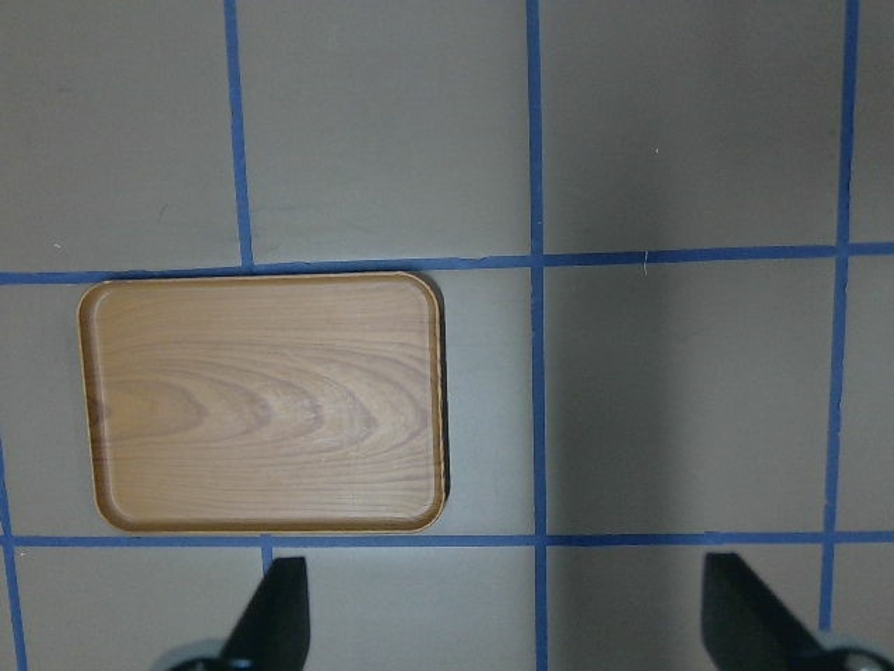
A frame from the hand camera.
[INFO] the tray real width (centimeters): 22.3
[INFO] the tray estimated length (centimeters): 31.5
